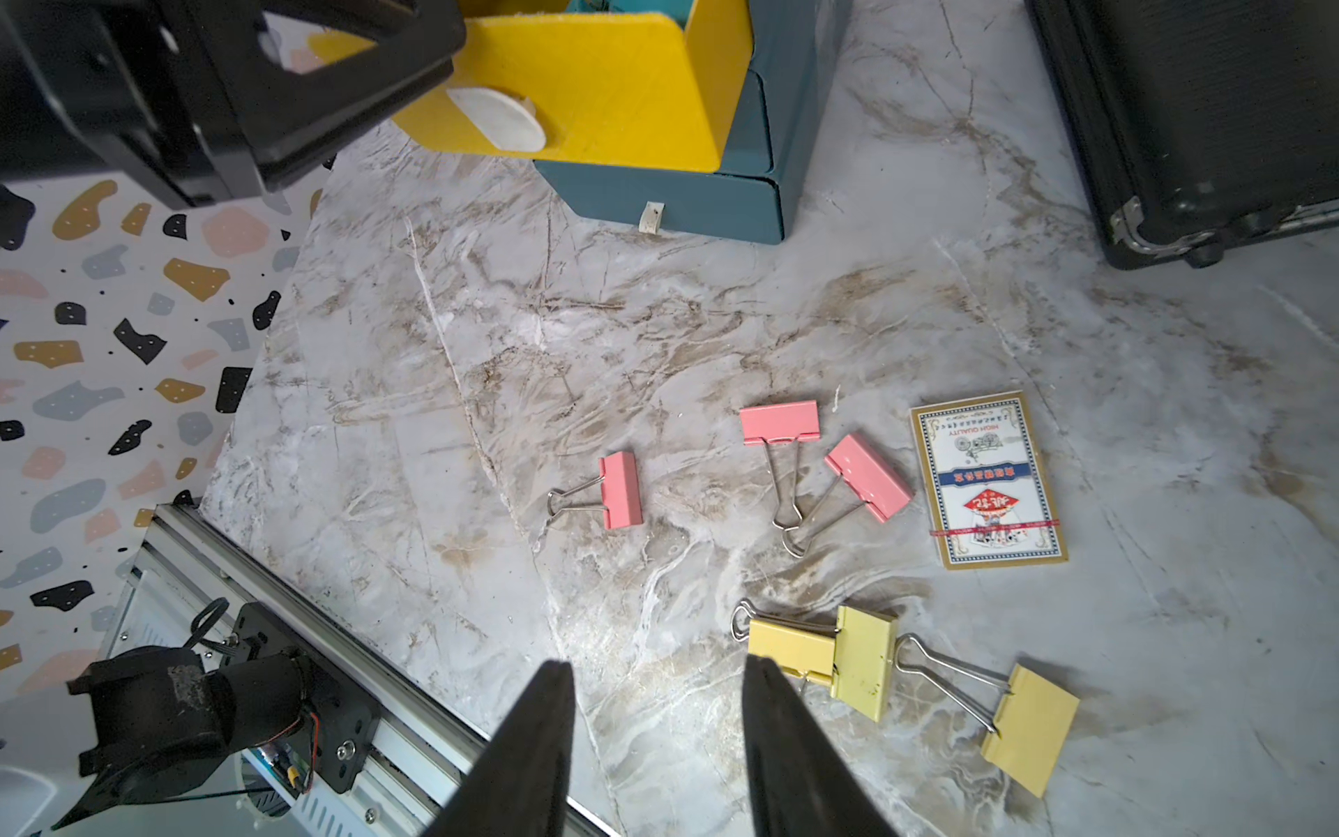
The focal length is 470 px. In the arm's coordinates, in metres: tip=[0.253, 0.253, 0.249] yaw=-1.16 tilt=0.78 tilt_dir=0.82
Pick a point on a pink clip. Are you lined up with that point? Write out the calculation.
Pink clip: at (876, 483)
Where the gripper would land, going straight down: (791, 586)
Gap right in the picture ≈ 0.055 m
Gap up in the picture ≈ 0.058 m
Picture right, in the arm's axes = (cos(yaw), sin(yaw)) = (cos(-1.16), sin(-1.16)) = (0.399, -0.917)
Picture up, in the arm's axes = (-sin(yaw), cos(yaw)) = (0.917, 0.399)
Move = gap right × picture right + gap up × picture up = 0.055 × (0.399, -0.917) + 0.058 × (0.917, 0.399) = (0.075, -0.027) m
New position = tip + move = (0.253, 0.253) + (0.075, -0.027) = (0.328, 0.226) m
Length of the move = √(0.075² + (-0.027)²) = 0.080 m
Lined up (within 0.02 m)? 0.080 ≥ 0.02, so no
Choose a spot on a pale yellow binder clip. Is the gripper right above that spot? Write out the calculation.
Pale yellow binder clip: at (839, 655)
Where the gripper would land, going straight down: (791, 586)
Gap right in the picture ≈ 0.027 m
Gap up in the picture ≈ -0.037 m
Picture right, in the arm's axes = (cos(yaw), sin(yaw)) = (cos(-1.16), sin(-1.16)) = (0.399, -0.917)
Picture up, in the arm's axes = (-sin(yaw), cos(yaw)) = (0.917, 0.399)
Move = gap right × picture right + gap up × picture up = 0.027 × (0.399, -0.917) + (-0.037) × (0.917, 0.399) = (-0.023, -0.040) m
New position = tip + move = (0.253, 0.253) + (-0.023, -0.040) = (0.230, 0.213) m
Length of the move = √((-0.023)² + (-0.040)²) = 0.046 m
Lined up (within 0.02 m)? 0.046 ≥ 0.02, so no
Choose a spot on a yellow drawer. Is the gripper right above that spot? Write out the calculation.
Yellow drawer: at (630, 85)
Where the gripper would land, going straight down: (791, 586)
Gap right in the picture ≈ -0.020 m
Gap up in the picture ≈ 0.166 m
Picture right, in the arm's axes = (cos(yaw), sin(yaw)) = (cos(-1.16), sin(-1.16)) = (0.399, -0.917)
Picture up, in the arm's axes = (-sin(yaw), cos(yaw)) = (0.917, 0.399)
Move = gap right × picture right + gap up × picture up = -0.020 × (0.399, -0.917) + 0.166 × (0.917, 0.399) = (0.144, 0.085) m
New position = tip + move = (0.253, 0.253) + (0.144, 0.085) = (0.397, 0.338) m
Length of the move = √(0.144² + 0.085²) = 0.167 m
Lined up (within 0.02 m)? 0.167 ≥ 0.02, so no
